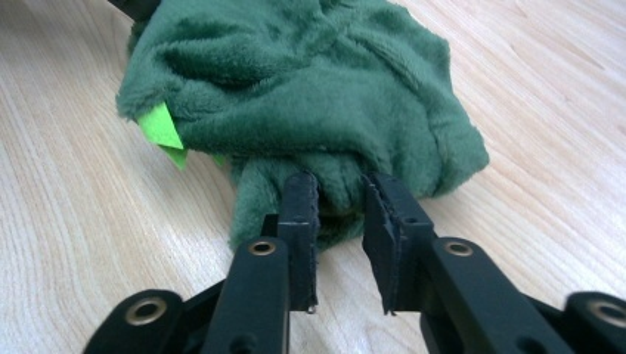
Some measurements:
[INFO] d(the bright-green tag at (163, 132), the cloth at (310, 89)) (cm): 5
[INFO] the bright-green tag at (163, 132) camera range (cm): 11
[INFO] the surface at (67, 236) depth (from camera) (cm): 12
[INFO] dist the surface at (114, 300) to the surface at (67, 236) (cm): 3
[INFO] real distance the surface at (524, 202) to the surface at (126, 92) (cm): 19
